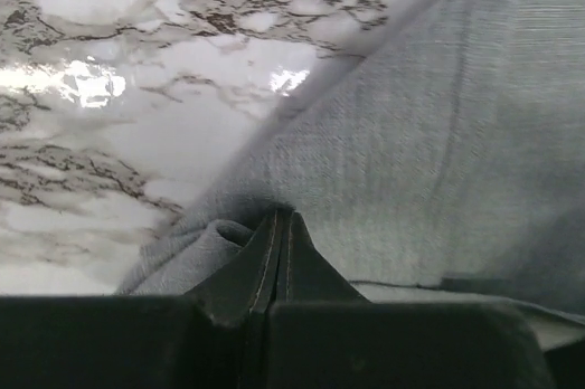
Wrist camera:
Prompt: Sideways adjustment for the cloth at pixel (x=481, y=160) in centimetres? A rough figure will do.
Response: right 7 cm

